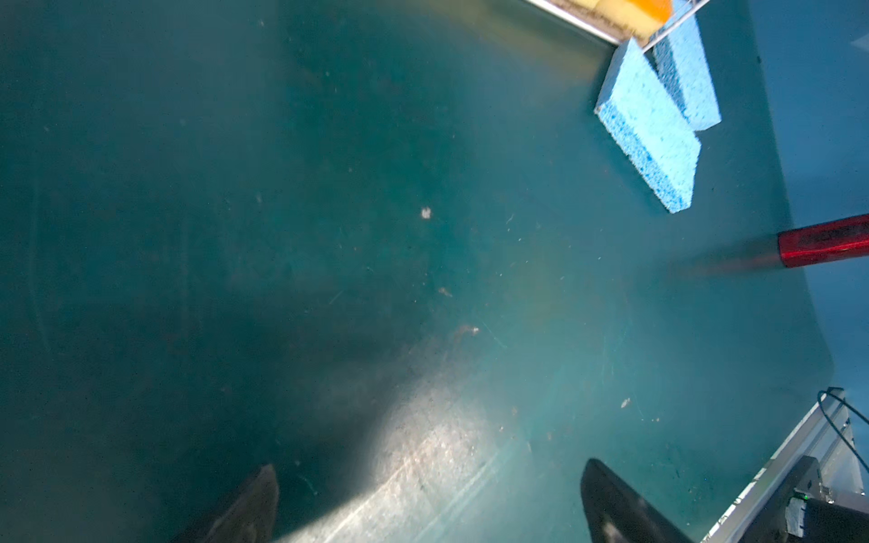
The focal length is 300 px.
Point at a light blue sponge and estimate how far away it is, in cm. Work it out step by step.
Location: (638, 111)
Endpoints: (609, 67), (691, 195)
Apparent span = sqrt((691 - 609)^2 + (195 - 67)^2) = 152 px
Actual span ≈ 12.4 cm
Distance from the camera = focal length * actual span / apparent span = 300 * 12.4 / 152 = 24.5 cm
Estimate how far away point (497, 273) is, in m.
0.171
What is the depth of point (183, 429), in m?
0.101
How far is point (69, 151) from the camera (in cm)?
9.6
